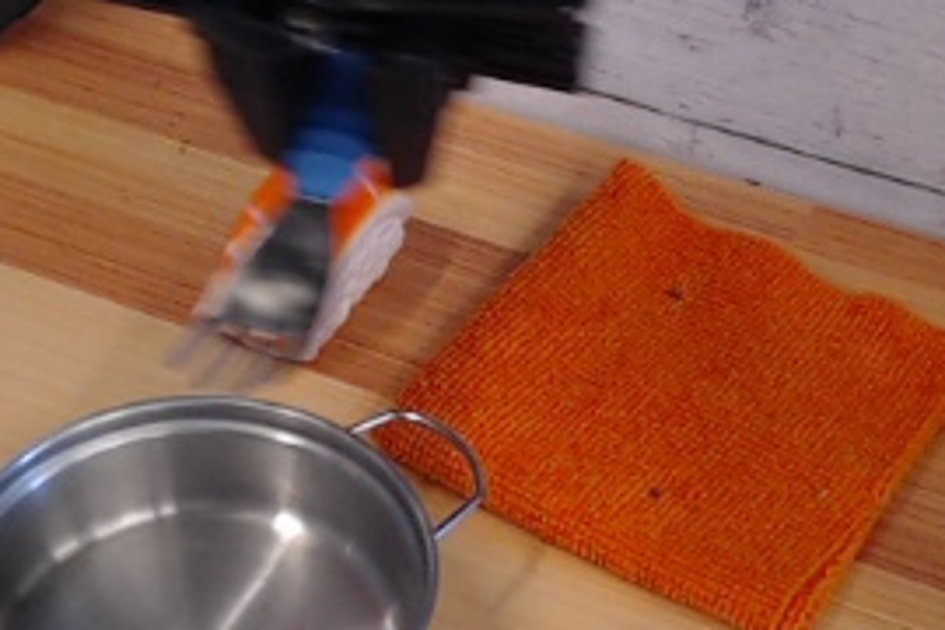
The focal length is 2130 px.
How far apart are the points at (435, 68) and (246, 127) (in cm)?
5.7
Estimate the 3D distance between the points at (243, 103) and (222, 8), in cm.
2.9
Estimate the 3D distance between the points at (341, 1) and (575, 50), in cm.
4.7
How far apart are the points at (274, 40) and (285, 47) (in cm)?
1.8
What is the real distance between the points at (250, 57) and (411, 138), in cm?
3.7
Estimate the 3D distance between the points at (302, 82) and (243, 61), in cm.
3.9
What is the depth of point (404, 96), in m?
0.426
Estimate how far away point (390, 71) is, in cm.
41.9
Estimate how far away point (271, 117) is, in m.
0.448
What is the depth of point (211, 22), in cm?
42.1
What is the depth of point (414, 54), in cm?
41.4
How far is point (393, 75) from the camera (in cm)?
42.0
